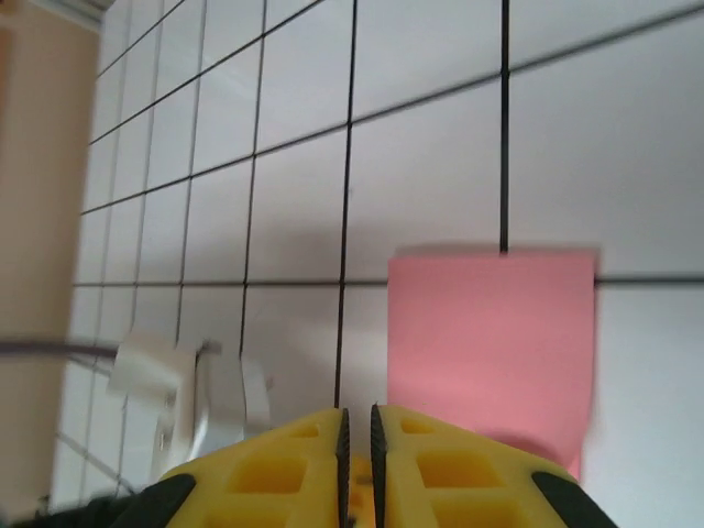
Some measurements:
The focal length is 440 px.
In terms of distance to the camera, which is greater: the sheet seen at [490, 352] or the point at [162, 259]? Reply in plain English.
Of the sheet seen at [490, 352] and the point at [162, 259], the camera is farther from the point at [162, 259].
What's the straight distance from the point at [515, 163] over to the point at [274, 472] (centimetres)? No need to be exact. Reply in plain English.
Taking depth into account, the point at [515, 163] and the point at [274, 472] are 17 centimetres apart.
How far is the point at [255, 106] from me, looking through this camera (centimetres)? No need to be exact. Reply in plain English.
Along the camera's viewing axis, the point at [255, 106] is 34 centimetres out.
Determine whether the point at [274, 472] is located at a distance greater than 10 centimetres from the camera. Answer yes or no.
no
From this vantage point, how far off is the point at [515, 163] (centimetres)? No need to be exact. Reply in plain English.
Measured from the camera, the point at [515, 163] is 20 centimetres away.
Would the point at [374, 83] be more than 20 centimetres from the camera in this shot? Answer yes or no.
yes
